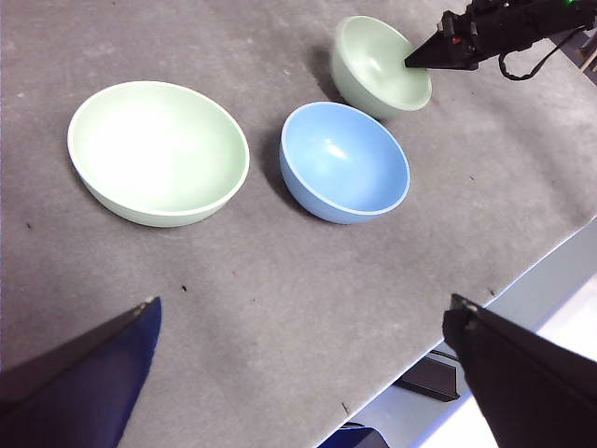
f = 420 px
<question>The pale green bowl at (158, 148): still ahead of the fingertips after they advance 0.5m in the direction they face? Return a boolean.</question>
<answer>false</answer>
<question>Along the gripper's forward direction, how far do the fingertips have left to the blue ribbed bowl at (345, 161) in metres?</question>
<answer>approx. 0.358m</answer>
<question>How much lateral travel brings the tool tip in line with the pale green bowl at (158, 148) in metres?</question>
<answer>0.138m left</answer>
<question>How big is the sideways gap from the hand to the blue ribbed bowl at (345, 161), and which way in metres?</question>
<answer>0.045m right</answer>
